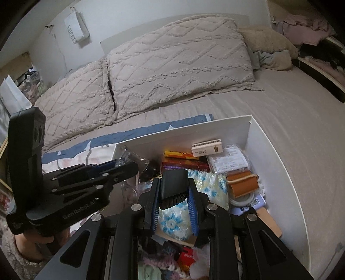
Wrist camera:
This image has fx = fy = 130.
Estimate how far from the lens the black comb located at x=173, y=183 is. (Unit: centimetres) 11.0 centimetres
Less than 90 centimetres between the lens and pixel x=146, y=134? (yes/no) yes
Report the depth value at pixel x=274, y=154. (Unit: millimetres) 150 millimetres
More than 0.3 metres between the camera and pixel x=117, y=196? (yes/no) no
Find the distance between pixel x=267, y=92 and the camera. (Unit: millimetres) 418 millimetres
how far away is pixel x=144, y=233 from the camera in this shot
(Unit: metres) 0.067 metres
